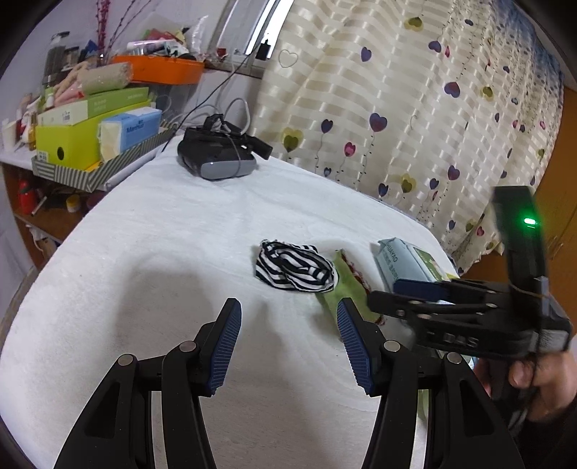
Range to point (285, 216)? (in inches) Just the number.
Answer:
13.8
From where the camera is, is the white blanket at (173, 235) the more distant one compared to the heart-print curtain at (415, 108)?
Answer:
no
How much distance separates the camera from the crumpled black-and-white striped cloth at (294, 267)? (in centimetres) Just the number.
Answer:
21.9
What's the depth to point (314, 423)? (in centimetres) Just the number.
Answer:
14.1
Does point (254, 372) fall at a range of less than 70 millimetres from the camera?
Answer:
no
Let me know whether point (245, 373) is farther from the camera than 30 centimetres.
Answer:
no
